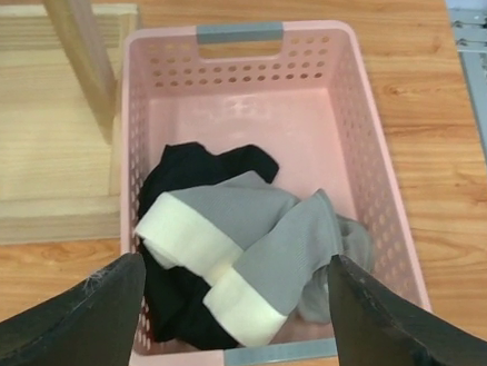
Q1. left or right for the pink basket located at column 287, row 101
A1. Right.

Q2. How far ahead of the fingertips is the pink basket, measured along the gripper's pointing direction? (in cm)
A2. 32.5 cm.

